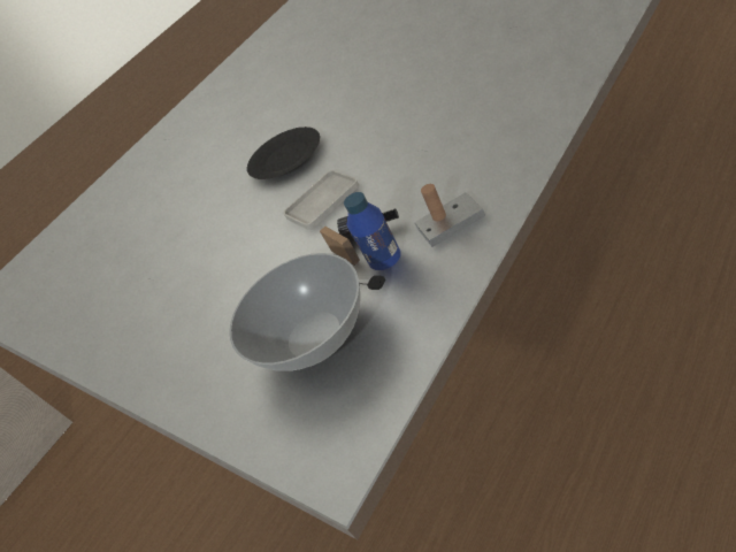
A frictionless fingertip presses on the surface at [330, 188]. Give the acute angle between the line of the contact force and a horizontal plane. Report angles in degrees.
90

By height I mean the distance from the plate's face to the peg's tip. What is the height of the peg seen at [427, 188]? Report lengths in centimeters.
5.2

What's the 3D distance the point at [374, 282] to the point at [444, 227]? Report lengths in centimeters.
12.5

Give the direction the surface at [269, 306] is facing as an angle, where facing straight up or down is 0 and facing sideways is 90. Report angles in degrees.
56

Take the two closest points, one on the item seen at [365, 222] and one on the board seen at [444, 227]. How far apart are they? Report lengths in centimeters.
3.8

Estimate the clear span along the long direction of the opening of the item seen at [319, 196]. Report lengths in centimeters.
11.5

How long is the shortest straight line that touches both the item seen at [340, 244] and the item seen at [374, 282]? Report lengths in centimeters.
3.0

